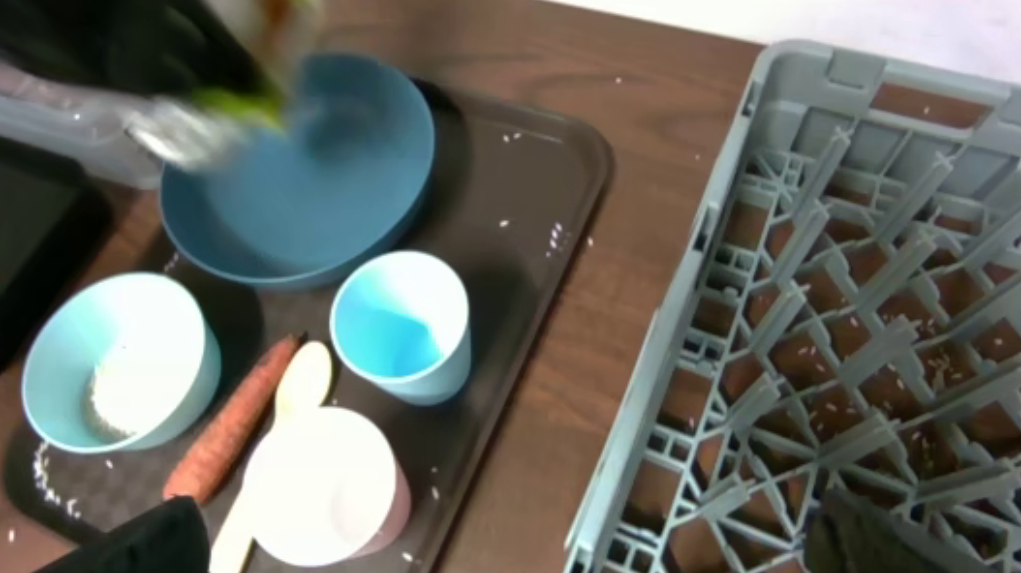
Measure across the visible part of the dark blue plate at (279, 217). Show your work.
Actual size ≈ 19.7 cm
Edge pixels: (201, 266), (423, 97)
Size in the image = √((423 − 201)² + (266 − 97)²) = 279 px
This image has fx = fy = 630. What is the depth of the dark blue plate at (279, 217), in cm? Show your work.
Depth = focal length × actual size / size in the image = 630 × 19.7 / 279 = 44.5 cm
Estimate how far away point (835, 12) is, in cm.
45.5
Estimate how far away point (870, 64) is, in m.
0.36
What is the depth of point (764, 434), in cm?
36.2
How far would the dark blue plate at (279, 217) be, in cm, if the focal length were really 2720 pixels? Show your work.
Depth = focal length × actual size / size in the image = 2720 × 19.7 / 279 = 192.1 cm
